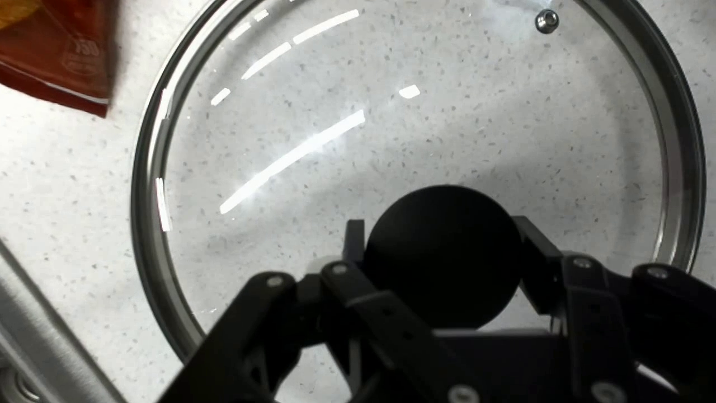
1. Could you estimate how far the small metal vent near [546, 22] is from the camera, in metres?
0.217 m
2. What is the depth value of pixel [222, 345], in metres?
0.090 m
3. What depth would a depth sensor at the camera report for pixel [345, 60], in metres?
0.218 m
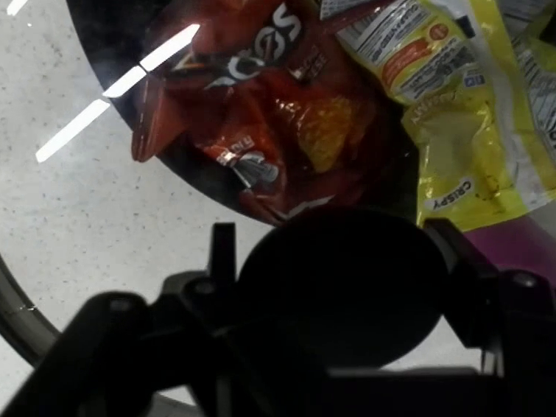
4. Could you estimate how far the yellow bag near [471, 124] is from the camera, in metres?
0.260 m
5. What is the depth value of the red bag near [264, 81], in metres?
0.249 m
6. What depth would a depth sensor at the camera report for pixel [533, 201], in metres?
0.267 m
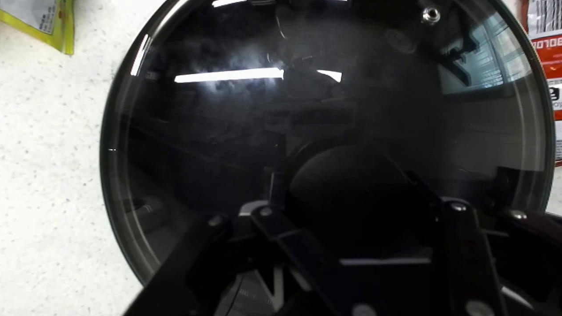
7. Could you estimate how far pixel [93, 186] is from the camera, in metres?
0.271 m
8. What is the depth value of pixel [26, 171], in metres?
0.267 m
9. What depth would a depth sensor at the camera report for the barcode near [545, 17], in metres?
0.231 m
